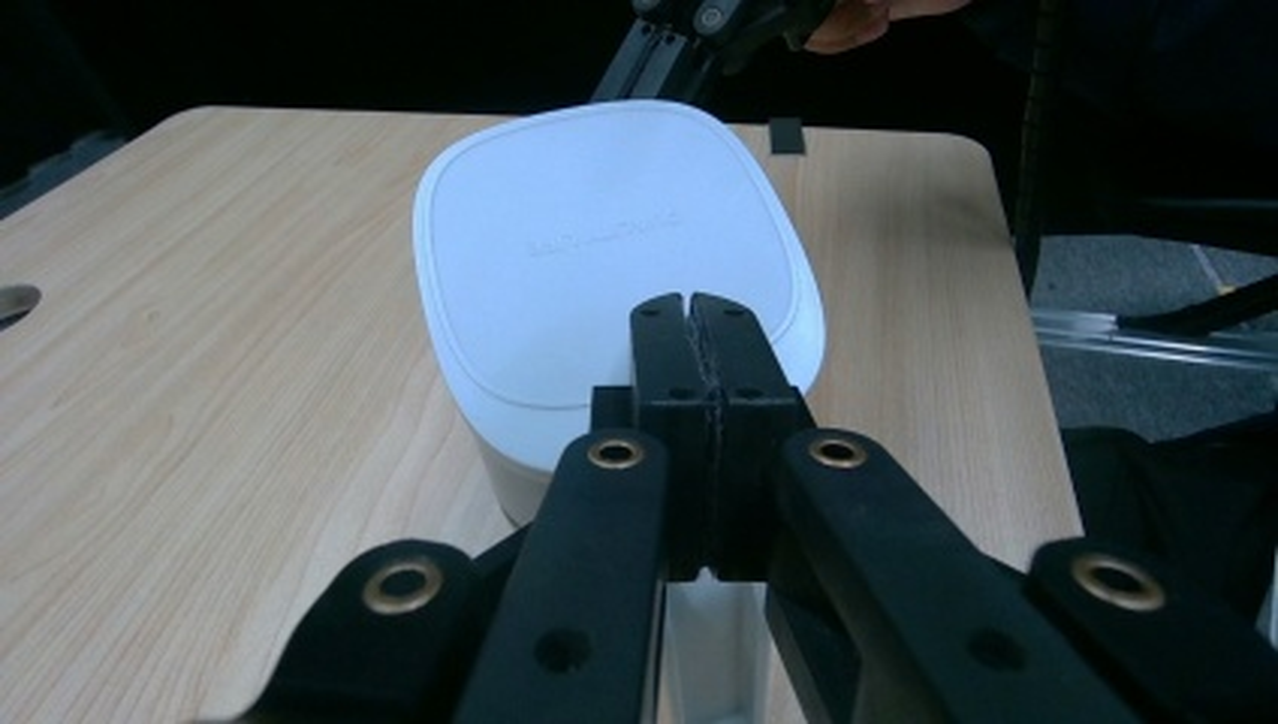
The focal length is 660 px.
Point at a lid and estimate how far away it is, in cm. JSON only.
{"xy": [598, 206], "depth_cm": 14.8}
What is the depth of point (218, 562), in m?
0.232
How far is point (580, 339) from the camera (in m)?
0.126
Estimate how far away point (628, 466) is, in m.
0.076
